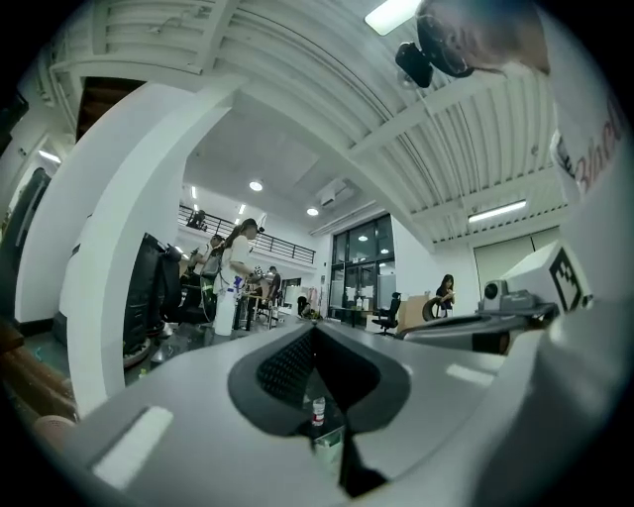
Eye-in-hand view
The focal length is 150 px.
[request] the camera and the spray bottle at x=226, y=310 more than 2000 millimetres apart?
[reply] no
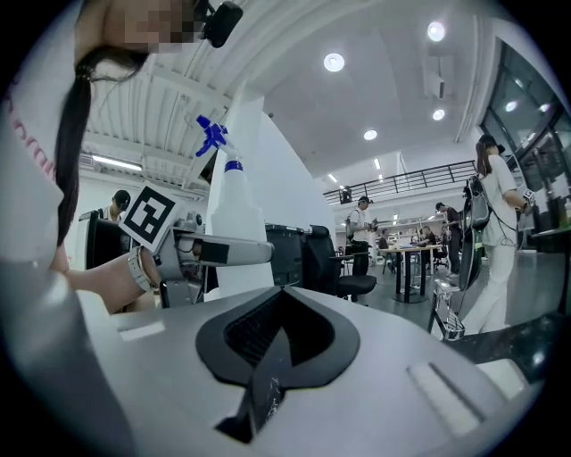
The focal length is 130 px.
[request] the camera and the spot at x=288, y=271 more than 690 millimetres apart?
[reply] yes
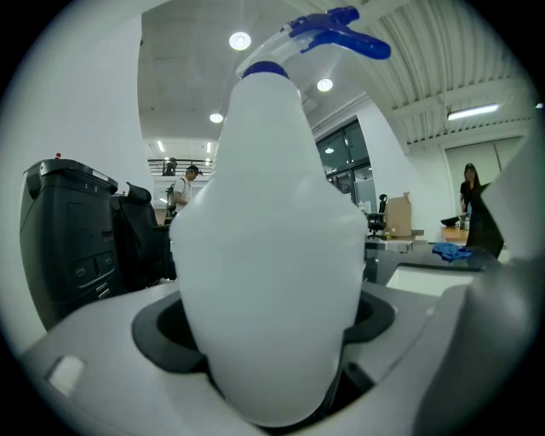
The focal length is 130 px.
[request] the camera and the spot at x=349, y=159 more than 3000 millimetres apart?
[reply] yes
